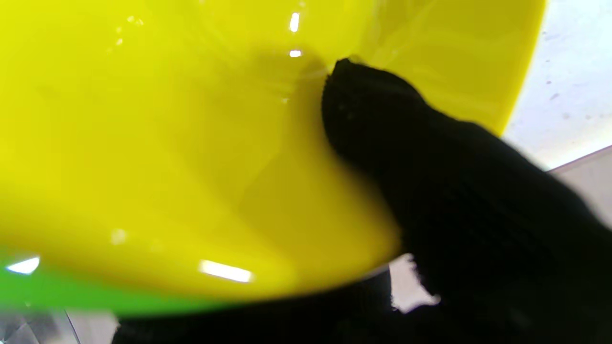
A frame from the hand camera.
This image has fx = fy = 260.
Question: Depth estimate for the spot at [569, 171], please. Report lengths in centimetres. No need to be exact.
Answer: 31cm

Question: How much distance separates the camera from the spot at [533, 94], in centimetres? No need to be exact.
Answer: 28cm

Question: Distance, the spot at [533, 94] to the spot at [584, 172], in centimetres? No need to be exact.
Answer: 12cm

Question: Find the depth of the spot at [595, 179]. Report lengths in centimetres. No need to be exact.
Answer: 30cm

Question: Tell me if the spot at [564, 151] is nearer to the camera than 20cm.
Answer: No

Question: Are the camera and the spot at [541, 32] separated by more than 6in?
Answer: Yes

